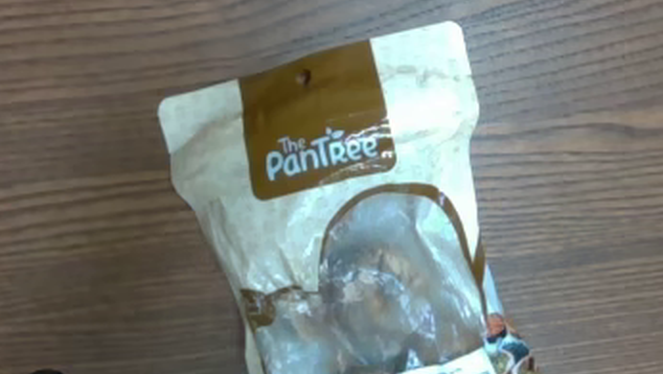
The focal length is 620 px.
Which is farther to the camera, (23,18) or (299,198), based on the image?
(23,18)

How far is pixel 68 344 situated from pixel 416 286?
0.18 m

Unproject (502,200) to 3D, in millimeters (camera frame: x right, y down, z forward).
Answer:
(93, 7, 330)

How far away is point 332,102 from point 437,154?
0.183ft

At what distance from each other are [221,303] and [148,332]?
0.04 metres

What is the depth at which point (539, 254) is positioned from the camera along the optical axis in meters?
0.33

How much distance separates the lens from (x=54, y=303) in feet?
1.08

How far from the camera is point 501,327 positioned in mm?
310

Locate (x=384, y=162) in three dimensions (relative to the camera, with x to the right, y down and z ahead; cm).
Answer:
(2.5, -1.2, 29.2)

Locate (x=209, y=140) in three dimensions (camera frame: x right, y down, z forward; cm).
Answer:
(-6.0, -2.3, 31.7)

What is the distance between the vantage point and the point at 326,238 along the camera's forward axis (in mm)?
297

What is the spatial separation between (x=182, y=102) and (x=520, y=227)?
189 millimetres

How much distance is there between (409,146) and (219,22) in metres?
0.12

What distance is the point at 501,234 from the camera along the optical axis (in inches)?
13.06

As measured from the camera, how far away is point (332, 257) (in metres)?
0.30

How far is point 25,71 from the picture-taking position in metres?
0.32

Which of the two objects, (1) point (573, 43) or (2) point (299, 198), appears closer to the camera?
(2) point (299, 198)

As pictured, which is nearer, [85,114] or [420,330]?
[420,330]

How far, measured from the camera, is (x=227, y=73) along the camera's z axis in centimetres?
32.3

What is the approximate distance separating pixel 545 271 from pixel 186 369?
19.9cm

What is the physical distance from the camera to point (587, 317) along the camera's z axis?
336 mm
